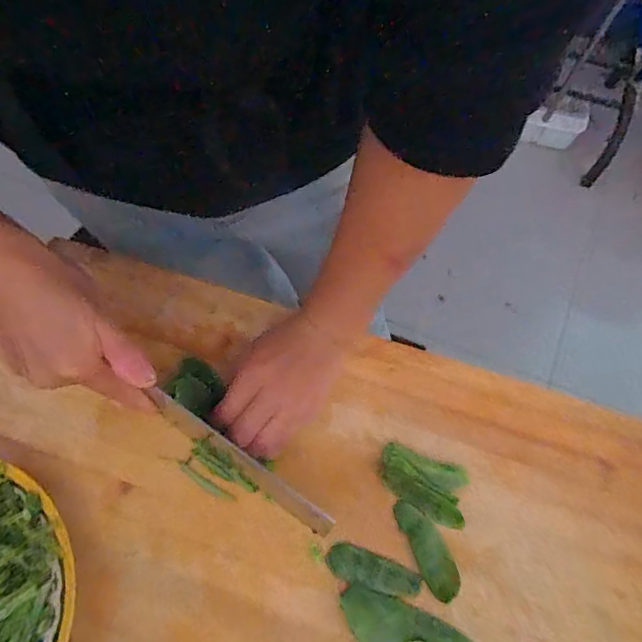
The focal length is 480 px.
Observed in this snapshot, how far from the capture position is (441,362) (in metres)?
0.396

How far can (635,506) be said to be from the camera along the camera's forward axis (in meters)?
0.347

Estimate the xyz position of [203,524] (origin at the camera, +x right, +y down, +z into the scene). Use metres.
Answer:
(-0.087, 0.150, 0.355)

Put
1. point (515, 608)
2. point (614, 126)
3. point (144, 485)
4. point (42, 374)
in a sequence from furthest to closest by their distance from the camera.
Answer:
1. point (614, 126)
2. point (144, 485)
3. point (515, 608)
4. point (42, 374)

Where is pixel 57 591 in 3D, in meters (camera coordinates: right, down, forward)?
(-0.173, 0.178, 0.317)

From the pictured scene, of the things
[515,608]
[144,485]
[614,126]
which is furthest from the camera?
[614,126]

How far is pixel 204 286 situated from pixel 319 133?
159 millimetres

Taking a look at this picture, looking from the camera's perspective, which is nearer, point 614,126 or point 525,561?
point 525,561

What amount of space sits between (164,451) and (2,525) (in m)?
0.109

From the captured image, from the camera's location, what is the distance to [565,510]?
0.350m

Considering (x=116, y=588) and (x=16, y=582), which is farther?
(x=116, y=588)

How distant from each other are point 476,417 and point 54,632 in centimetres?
32.5

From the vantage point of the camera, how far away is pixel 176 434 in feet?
1.230

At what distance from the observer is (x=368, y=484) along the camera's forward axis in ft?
1.189

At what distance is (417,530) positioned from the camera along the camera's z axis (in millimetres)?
351

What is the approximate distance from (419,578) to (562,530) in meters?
0.109

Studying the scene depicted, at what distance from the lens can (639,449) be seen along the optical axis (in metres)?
0.357

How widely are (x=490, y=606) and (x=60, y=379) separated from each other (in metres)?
0.321

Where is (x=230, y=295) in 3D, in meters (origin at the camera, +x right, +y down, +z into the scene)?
(-0.078, -0.022, 0.415)

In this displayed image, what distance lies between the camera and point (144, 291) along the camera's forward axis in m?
0.414

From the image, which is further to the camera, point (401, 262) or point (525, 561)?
point (525, 561)

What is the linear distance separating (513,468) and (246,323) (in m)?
0.239

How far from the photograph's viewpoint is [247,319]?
0.408 m
